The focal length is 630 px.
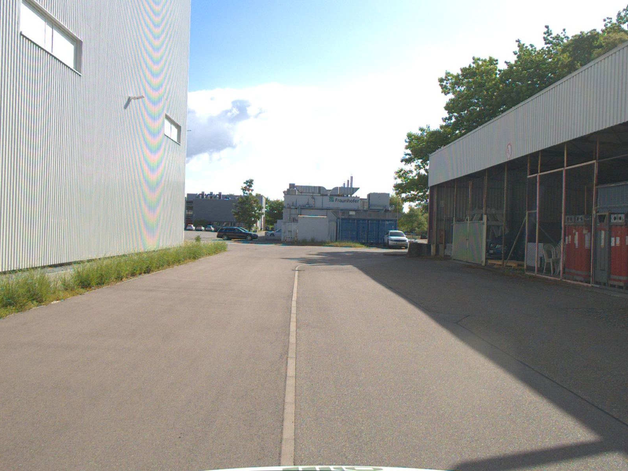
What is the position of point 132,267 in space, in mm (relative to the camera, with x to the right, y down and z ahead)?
(-4711, 783, 16290)

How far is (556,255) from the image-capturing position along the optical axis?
71.8ft

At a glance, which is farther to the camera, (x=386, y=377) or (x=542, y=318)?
(x=542, y=318)

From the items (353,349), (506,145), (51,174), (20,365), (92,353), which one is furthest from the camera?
(506,145)

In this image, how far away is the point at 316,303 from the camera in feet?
43.3

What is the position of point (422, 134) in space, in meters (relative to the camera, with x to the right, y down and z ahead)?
(8.29, -7.33, 48.33)

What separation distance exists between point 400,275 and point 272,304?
9238mm

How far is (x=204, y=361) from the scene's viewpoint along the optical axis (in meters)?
7.21

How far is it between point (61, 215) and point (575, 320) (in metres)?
13.7

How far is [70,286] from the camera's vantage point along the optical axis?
12.3 m

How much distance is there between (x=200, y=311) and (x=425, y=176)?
34.3 m

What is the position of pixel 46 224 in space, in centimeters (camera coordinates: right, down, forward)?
(-719, -29, 1689)

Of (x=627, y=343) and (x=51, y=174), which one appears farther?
(x=51, y=174)

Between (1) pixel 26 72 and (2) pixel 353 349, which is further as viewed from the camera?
(1) pixel 26 72

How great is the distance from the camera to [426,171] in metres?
43.0

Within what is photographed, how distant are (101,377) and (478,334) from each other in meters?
5.52

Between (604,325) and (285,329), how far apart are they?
510 centimetres

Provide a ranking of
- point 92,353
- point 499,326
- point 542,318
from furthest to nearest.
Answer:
point 542,318 → point 499,326 → point 92,353

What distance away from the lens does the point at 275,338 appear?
351 inches

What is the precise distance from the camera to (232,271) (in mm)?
21675

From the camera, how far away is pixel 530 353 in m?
7.95

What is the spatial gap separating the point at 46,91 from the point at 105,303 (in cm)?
778

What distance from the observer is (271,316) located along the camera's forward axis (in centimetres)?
1127
